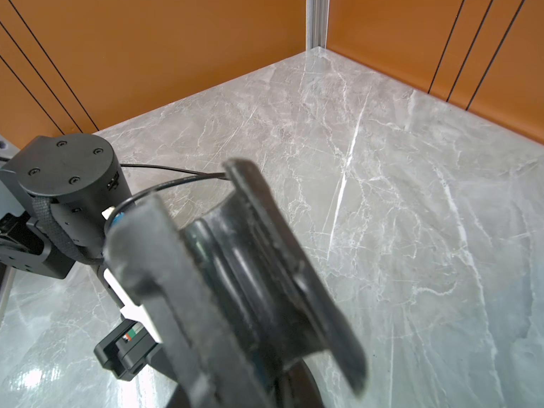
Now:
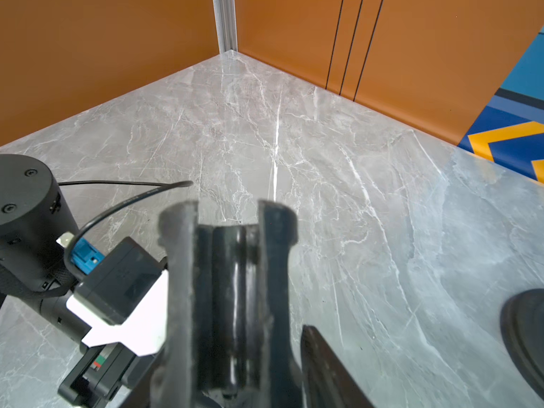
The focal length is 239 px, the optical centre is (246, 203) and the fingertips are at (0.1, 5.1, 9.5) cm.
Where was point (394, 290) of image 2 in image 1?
[485, 375]
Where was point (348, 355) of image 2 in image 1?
out of view
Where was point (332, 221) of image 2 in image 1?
[406, 258]
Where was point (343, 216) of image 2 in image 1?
[423, 255]
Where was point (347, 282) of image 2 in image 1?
[412, 341]
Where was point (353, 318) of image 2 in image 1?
[412, 391]
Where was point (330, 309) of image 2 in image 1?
[381, 368]
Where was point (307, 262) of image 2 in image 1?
[362, 301]
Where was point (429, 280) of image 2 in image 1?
out of view
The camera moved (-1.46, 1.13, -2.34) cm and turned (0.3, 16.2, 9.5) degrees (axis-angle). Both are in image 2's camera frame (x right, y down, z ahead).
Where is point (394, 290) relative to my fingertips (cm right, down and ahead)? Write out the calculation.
Same point in image 1: (485, 375)
Lens distortion: small, but non-square pixels can throw off triangulation
Depth by eye ≈ 25.6 cm
Right of the camera ≈ 16.0 cm
Down from the camera ≈ 8.7 cm
From the fingertips = (right, down, depth) − fingertips = (16.0, 8.7, 25.6) − (0.1, 5.1, 9.5) = (15.9, 3.6, 16.1) cm
Between the fingers? no
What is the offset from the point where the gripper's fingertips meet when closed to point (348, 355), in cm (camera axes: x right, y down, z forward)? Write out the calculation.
Same point in image 1: out of view, so can't triangulate
Depth by eye ≈ 22.3 cm
Right of the camera ≈ 9.6 cm
Down from the camera ≈ 13.2 cm
From the fingertips = (right, down, depth) − fingertips = (9.6, 13.2, 22.3) − (0.1, 5.1, 9.5) = (9.5, 8.1, 12.8) cm
Between the fingers? no
